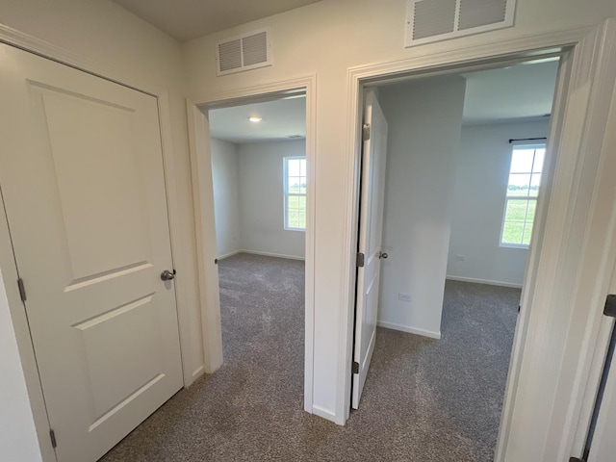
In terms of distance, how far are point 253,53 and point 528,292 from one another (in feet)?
5.89

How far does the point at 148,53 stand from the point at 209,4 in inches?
18.1

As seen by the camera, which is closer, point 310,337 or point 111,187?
point 111,187

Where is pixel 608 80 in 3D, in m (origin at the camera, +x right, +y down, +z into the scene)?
(1.01, -0.51, 0.85)

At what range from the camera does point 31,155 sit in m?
1.03

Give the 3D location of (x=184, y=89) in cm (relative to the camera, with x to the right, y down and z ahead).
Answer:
(-79, -91, 162)

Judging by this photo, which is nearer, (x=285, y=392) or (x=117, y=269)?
(x=117, y=269)

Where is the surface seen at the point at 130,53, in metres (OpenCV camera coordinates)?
(-0.94, -0.94, 1.34)

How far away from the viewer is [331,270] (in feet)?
4.66

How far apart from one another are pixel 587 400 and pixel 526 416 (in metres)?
0.24

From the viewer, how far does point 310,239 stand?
144 centimetres

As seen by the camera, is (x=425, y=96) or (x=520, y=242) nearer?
(x=425, y=96)

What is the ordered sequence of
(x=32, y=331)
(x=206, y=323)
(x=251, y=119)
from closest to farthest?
1. (x=32, y=331)
2. (x=206, y=323)
3. (x=251, y=119)

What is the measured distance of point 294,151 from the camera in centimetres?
497

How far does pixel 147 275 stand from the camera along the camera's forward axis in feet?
4.94

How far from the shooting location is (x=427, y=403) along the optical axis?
67.9 inches

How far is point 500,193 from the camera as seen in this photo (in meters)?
3.72

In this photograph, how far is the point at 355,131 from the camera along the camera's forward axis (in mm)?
1266

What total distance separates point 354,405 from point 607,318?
4.43 ft

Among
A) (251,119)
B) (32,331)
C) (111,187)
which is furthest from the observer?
(251,119)

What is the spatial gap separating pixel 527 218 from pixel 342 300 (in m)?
3.84

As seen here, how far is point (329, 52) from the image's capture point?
126 cm

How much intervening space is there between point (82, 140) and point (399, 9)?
5.10 feet
